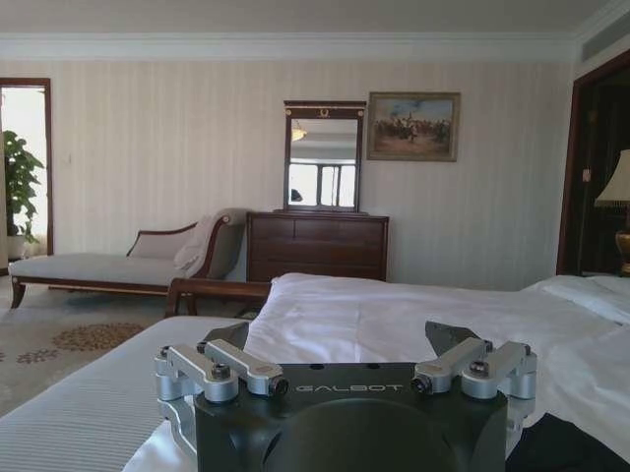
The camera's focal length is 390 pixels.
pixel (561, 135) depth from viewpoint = 3.37 meters
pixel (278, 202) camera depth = 3.63 meters
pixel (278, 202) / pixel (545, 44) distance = 2.71 meters
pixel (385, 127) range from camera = 3.48 meters
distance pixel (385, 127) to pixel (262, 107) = 1.14 meters
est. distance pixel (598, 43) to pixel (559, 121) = 0.62 meters
